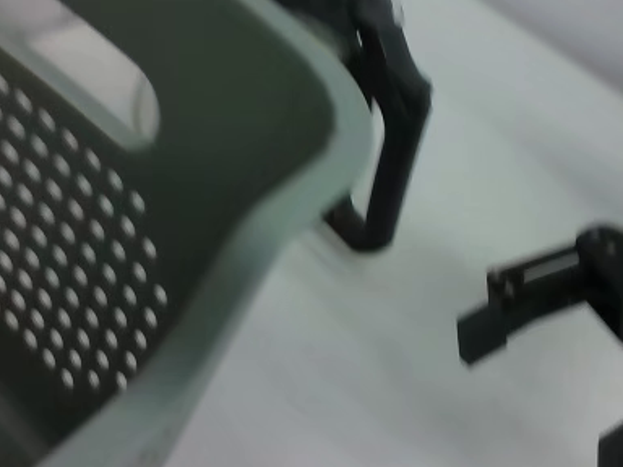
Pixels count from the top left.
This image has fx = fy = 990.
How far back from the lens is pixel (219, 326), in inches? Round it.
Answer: 7 in
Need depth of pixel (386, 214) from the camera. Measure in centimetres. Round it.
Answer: 47 cm
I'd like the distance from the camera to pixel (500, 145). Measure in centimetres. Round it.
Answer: 65 cm
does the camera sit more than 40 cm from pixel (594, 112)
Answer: yes
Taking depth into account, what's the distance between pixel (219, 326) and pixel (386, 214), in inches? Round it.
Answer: 11 in
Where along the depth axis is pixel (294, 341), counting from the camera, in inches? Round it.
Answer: 18 in
